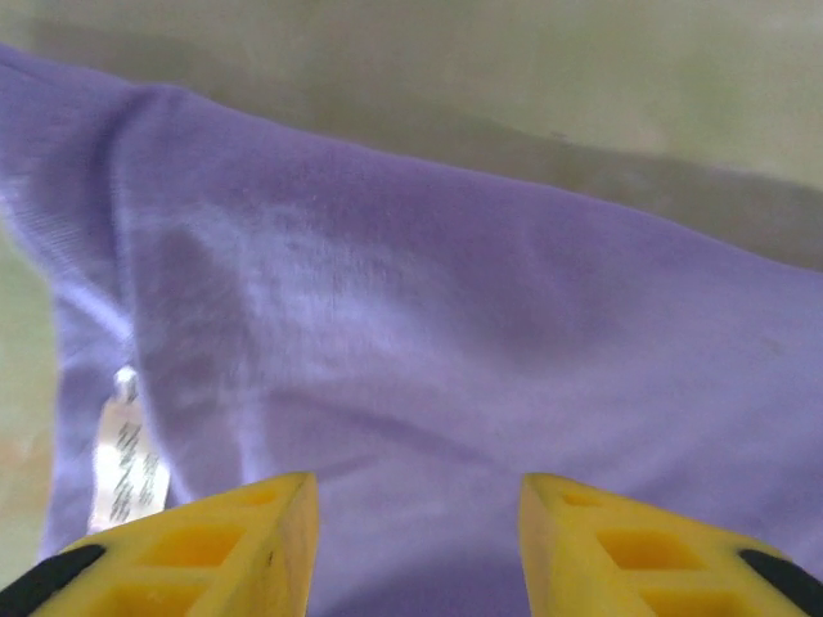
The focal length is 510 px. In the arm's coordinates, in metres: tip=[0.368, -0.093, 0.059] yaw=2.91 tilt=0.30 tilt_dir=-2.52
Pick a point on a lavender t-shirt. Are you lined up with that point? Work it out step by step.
Lavender t-shirt: pixel (450, 321)
Spot straight below the gripper: (393, 396)
Error right in the picture ≈ 0.013 m
Error up in the picture ≈ 0.019 m
Picture right, in the arm's axes = (cos(yaw), sin(yaw)) = (cos(2.91), sin(2.91)) = (-0.973, 0.230)
Picture up, in the arm's axes = (-sin(yaw), cos(yaw)) = (-0.230, -0.973)
Move = error right × picture right + error up × picture up = 0.013 × (-0.973, 0.230) + 0.019 × (-0.230, -0.973) = (-0.017, -0.015) m
New position = tip + move = (0.368, -0.093) + (-0.017, -0.015) = (0.351, -0.108) m
Length of the move = √((-0.017)² + (-0.015)²) = 0.023 m
Lined up (within 0.02 m)? 0.023 ≥ 0.02, so no
